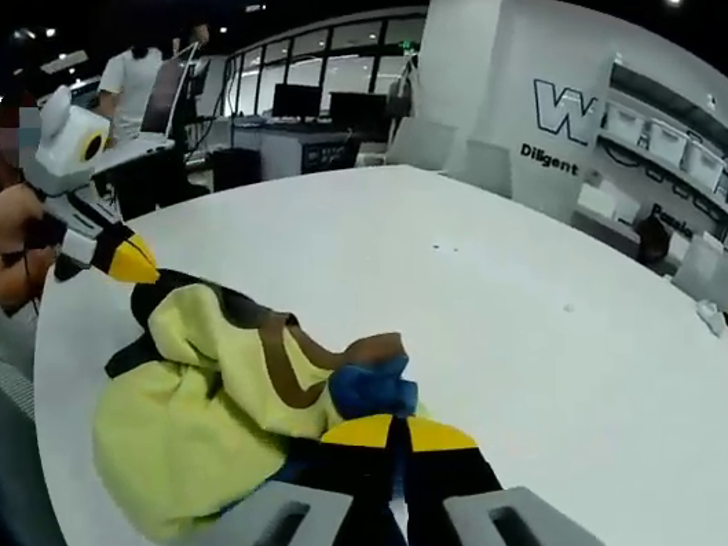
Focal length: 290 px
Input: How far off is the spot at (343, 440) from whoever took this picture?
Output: Approx. 85 millimetres.
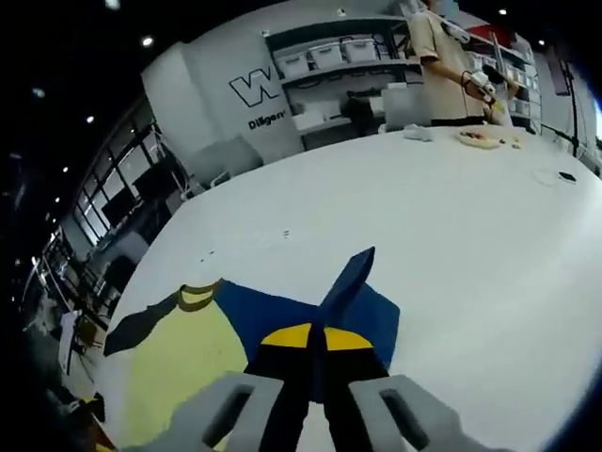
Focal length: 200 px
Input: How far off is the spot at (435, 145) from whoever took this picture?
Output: Approx. 559 millimetres.
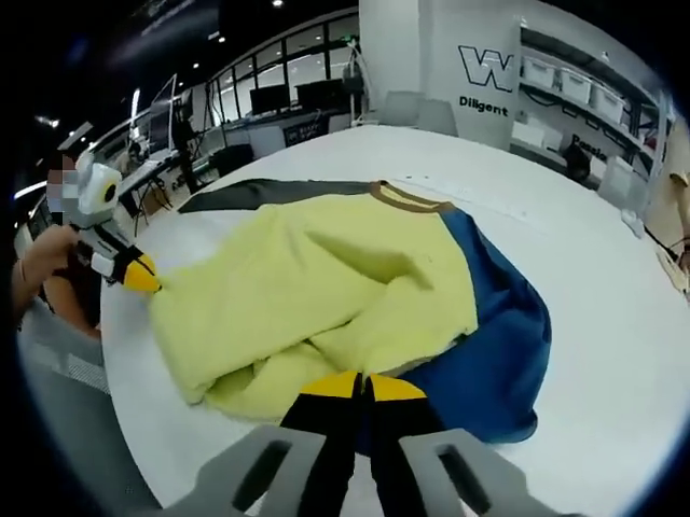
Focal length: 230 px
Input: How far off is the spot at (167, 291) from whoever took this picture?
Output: Approx. 187 millimetres.
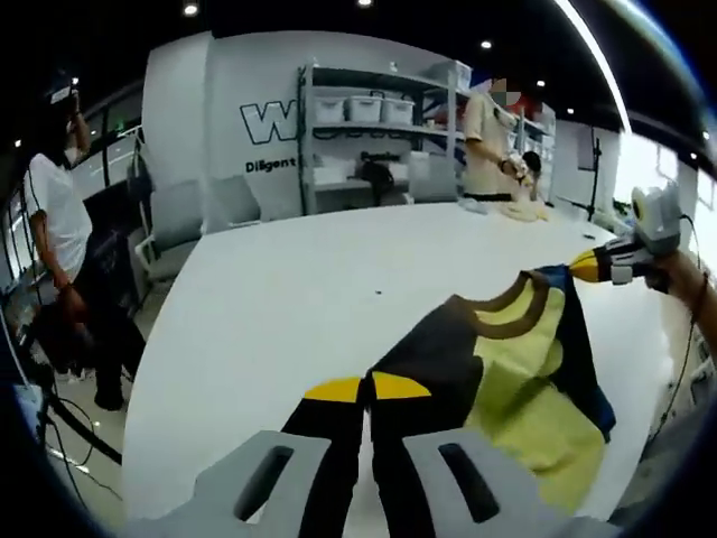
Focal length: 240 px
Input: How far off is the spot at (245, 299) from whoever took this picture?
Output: Approx. 434 millimetres.
